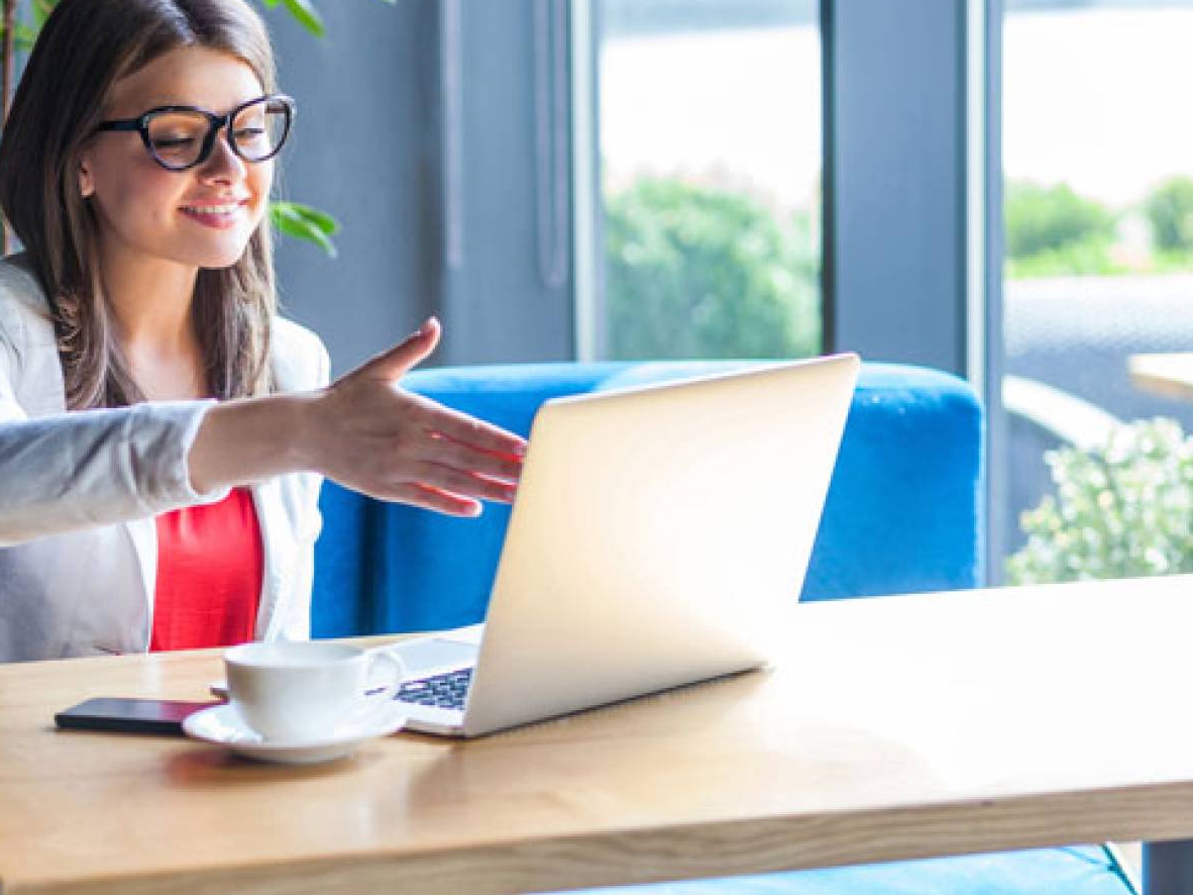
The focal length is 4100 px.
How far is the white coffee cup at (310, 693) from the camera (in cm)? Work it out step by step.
Opposite edges: (227, 688), (395, 688)
True size across the view ≈ 12.1 cm
Apparent size = 395 - 227 = 168 px
Depth = focal length × true size / apparent size = 4100 × 12.1 / 168 = 295.3 cm
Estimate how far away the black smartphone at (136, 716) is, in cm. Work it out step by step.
Opposite edges: (54, 724), (219, 703)
True size across the view ≈ 12.4 cm
Apparent size = √((219 - 54)² + (724 - 703)²) = 166 px
Depth = focal length × true size / apparent size = 4100 × 12.4 / 166 = 306.3 cm
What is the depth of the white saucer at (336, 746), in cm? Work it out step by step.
Opposite edges: (181, 728), (403, 727)
True size across the view ≈ 16.1 cm
Apparent size = √((403 - 181)² + (728 - 727)²) = 222 px
Depth = focal length × true size / apparent size = 4100 × 16.1 / 222 = 297.3 cm
